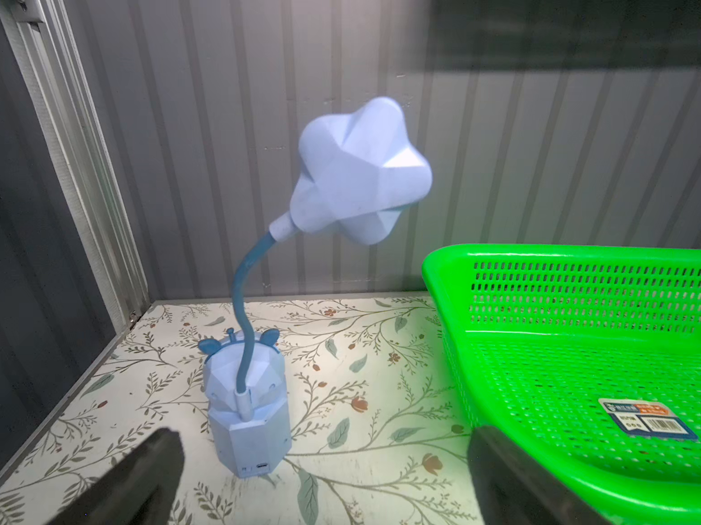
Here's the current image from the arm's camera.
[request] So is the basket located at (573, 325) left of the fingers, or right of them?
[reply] Right
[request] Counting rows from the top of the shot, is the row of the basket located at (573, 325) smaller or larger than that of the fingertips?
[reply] Smaller
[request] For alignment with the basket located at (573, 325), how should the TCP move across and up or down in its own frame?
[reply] 28.6 cm to the right and 12.1 cm down
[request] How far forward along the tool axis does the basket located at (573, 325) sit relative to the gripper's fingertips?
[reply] 21.8 cm
